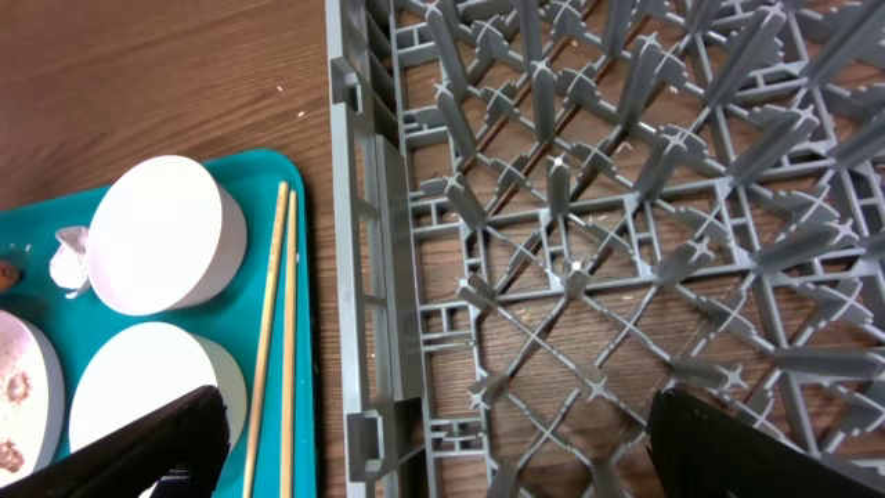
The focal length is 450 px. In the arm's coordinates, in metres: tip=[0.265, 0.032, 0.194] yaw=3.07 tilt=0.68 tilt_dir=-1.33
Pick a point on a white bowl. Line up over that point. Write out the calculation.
White bowl: at (168, 228)
Spot straight below the gripper: (512, 367)
Gap right in the picture ≈ -0.270 m
Gap up in the picture ≈ 0.101 m
Picture right, in the arm's axes = (cos(yaw), sin(yaw)) = (cos(3.07), sin(3.07)) = (-0.997, 0.072)
Picture up, in the arm's axes = (-sin(yaw), cos(yaw)) = (-0.072, -0.997)
Move = gap right × picture right + gap up × picture up = -0.270 × (-0.997, 0.072) + 0.101 × (-0.072, -0.997) = (0.262, -0.120) m
New position = tip + move = (0.265, 0.032) + (0.262, -0.120) = (0.527, -0.088) m
Distance to move = √(0.262² + (-0.120)²) = 0.288 m
Lined up before moving (within 0.02 m)? 0.288 ≥ 0.02, so no
